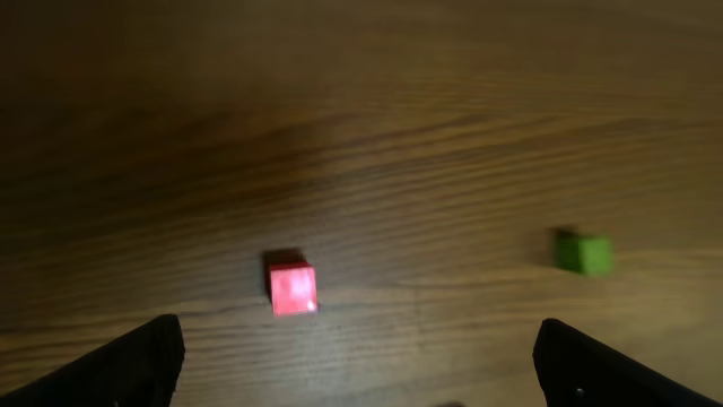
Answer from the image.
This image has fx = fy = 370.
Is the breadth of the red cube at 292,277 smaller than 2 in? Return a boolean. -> True
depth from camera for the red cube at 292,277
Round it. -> Maybe 23 cm.
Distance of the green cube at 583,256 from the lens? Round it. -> That's 29 cm.
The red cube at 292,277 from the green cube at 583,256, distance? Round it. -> Roughly 23 cm in a straight line.
